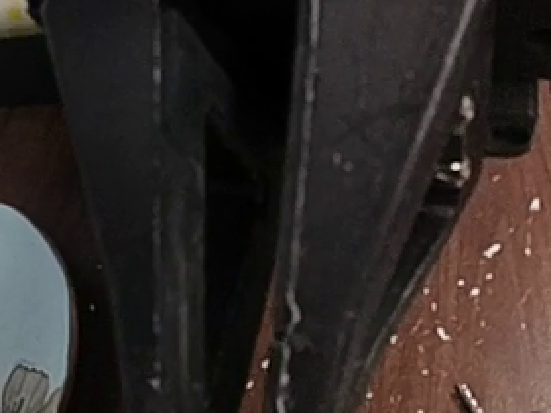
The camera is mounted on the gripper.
So how far is pixel x=166, y=351 from pixel x=215, y=376 (centimeters)?
=> The distance of pixel x=166, y=351 from pixel x=215, y=376 is about 1.8cm.
If you measured from the camera, would pixel x=329, y=75 or pixel x=215, y=376 be closer?
=> Comparing how far pixel x=329, y=75 and pixel x=215, y=376 are from the camera, the nearer is pixel x=329, y=75.
I need to know if pixel x=510, y=61 is closer than 20cm to the camera.
=> yes
How far does pixel x=130, y=79 lie from the point of view of this shot (centimeters)?
=> Pixel x=130, y=79 sits 8.4cm from the camera.
